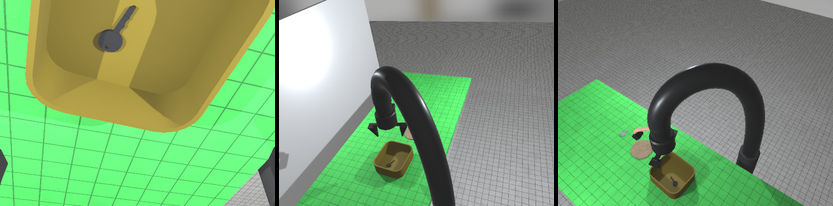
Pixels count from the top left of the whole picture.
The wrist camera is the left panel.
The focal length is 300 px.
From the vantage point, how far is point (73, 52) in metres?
0.254

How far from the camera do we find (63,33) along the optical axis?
9.50 inches

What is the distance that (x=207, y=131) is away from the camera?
1.086 ft

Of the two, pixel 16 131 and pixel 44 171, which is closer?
pixel 16 131

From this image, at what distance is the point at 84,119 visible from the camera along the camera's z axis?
1.042 feet

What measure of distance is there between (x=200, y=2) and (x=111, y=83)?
106 mm

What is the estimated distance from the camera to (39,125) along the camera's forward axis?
32.5 cm

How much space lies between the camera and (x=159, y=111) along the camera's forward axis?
269 mm

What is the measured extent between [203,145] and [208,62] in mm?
137

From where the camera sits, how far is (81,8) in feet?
0.742

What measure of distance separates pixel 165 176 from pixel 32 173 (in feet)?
0.570

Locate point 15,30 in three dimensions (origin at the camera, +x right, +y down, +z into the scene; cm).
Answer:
(-9.8, -5.9, 24.3)

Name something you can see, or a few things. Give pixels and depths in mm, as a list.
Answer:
- tray [149,61]: 260 mm
- key [114,34]: 238 mm

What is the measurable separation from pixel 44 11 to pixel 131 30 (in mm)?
68

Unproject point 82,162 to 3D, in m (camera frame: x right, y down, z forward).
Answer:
(-0.069, 0.074, 0.373)

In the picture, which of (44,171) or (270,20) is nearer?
(270,20)

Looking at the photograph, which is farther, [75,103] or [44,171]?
[44,171]

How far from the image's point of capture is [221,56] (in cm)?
22.2
